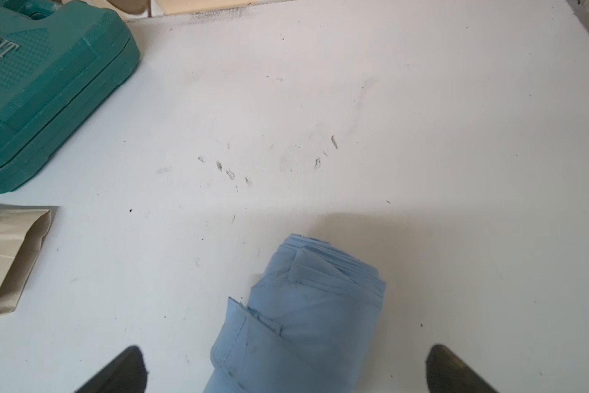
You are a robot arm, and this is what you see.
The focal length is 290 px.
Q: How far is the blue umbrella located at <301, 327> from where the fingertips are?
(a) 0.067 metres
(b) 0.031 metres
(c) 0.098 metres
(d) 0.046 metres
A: d
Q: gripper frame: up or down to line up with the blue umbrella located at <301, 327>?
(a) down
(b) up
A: a
